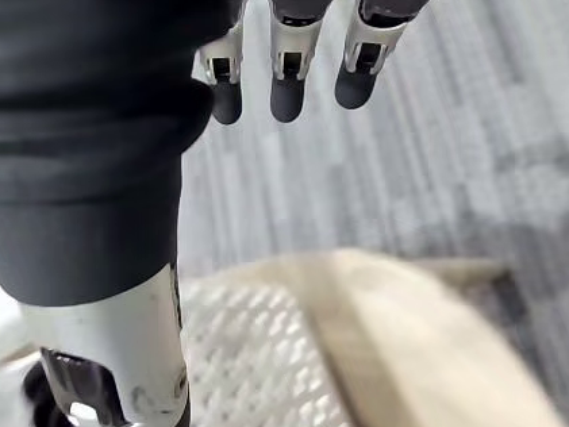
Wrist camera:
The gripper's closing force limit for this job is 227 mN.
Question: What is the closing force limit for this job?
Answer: 227 mN

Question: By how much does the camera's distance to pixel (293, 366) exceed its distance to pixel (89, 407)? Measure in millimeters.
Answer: The depth offset of pixel (293, 366) relative to pixel (89, 407) is 136 mm.

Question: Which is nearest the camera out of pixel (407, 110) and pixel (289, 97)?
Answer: Of pixel (407, 110) and pixel (289, 97), the camera is closer to pixel (289, 97).

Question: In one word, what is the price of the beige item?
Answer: Unknown

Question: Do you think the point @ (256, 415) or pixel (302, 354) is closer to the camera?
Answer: Looking at the point @ (256, 415) and pixel (302, 354), the camera sits closer to the point @ (256, 415).

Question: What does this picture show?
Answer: A close view of a robot hand with dark-tipped fingers above a blurry white textured object and a beige item, with a grey streaked floor behind.

